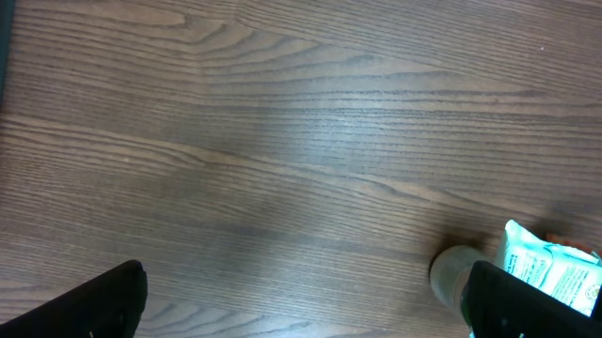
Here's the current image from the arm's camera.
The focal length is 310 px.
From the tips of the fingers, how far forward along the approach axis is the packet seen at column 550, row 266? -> 14.7 centimeters
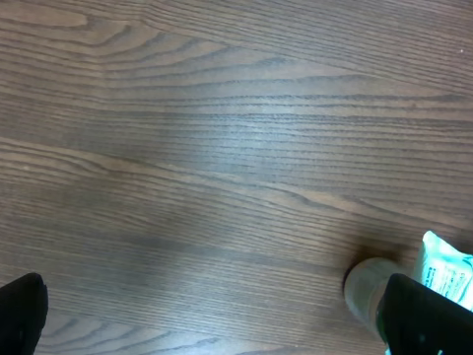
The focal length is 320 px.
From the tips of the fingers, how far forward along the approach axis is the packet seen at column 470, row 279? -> 9.4 centimeters
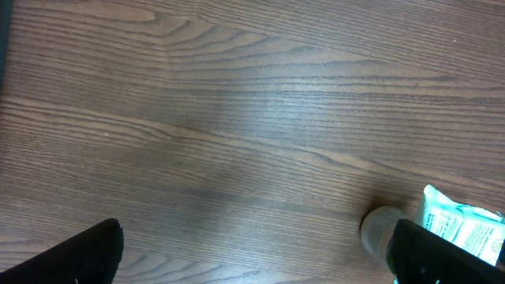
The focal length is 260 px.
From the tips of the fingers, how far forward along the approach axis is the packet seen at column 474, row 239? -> 15.3 centimeters
